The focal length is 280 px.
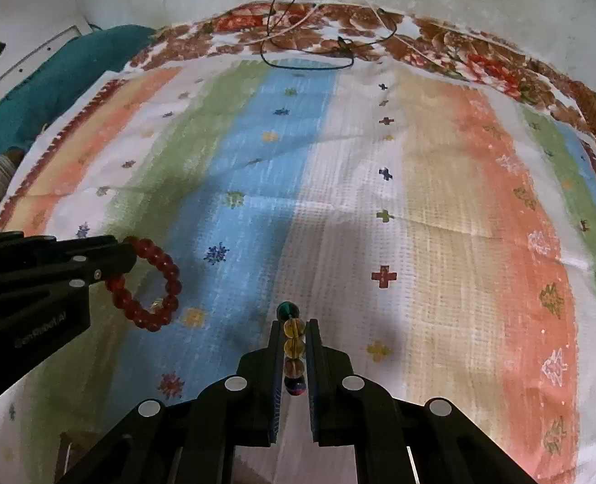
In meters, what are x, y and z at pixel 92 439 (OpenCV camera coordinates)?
(-0.168, 0.154, 0.136)

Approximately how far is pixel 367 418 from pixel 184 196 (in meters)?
0.273

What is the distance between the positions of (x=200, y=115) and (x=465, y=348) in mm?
429

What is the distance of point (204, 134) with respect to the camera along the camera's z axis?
1.107 feet

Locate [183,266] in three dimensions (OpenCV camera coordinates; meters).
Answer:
(-0.100, 0.021, 0.230)

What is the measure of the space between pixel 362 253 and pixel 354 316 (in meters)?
0.054

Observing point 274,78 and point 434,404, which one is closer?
point 434,404

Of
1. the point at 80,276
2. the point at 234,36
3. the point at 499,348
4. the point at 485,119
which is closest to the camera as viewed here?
the point at 80,276

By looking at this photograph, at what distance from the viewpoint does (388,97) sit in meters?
0.371

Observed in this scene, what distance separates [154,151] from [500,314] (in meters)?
0.432

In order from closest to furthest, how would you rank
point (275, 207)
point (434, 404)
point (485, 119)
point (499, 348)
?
point (434, 404) < point (499, 348) < point (275, 207) < point (485, 119)

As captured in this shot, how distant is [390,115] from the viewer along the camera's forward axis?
1.120 feet

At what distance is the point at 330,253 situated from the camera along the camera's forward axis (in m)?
0.225

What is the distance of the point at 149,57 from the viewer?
1.901 feet

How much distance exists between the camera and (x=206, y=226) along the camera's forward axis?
25.1 centimetres

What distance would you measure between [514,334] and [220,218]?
286 millimetres

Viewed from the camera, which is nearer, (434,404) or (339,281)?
(434,404)

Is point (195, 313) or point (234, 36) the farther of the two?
point (234, 36)

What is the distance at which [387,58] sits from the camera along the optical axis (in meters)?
0.469

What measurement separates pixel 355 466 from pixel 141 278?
0.230 m

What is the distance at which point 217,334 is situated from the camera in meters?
0.194

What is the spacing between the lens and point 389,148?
29.6 centimetres

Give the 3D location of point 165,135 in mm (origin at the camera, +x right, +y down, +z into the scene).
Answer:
(-187, -156, 348)
